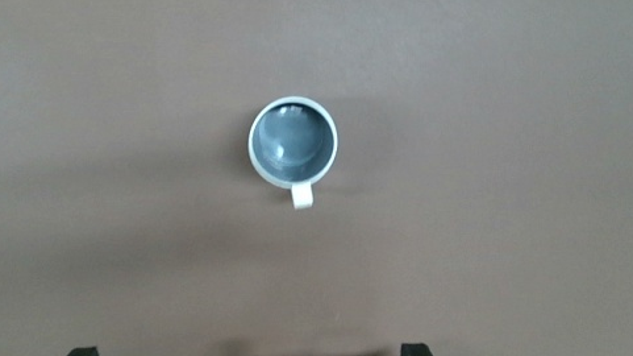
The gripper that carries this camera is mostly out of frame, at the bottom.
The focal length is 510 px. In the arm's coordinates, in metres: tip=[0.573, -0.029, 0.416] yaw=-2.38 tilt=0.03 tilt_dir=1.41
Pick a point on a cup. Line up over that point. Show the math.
Cup: pixel (291, 145)
Where the gripper would land: (278, 182)
Offset right in the picture: about 0.013 m
Offset up in the picture: about 0.032 m
Picture right, in the arm's axes = (cos(yaw), sin(yaw)) = (cos(-2.38), sin(-2.38)) = (-0.724, -0.690)
Picture up, in the arm's axes = (-sin(yaw), cos(yaw)) = (0.690, -0.724)
Move = offset right * picture right + offset up * picture up = 0.013 * (-0.724, -0.690) + 0.032 * (0.690, -0.724) = (0.013, -0.032) m
Target = tip + move = (0.573, -0.029) + (0.013, -0.032) = (0.586, -0.061) m
Length of the move = sqrt(0.013^2 + (-0.032)^2) = 0.035 m
Lined up to begin with (within 0.02 m)? 0.035 >= 0.02, so no
